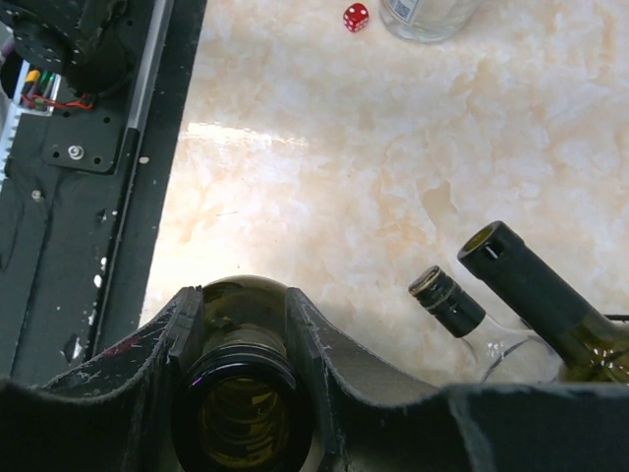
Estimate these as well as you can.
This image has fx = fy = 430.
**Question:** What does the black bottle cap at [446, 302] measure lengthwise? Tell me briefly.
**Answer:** Probably 5.1cm.

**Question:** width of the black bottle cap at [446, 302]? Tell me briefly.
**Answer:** Probably around 2.6cm.

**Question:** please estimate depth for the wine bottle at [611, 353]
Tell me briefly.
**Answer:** Roughly 20.0cm from the viewpoint.

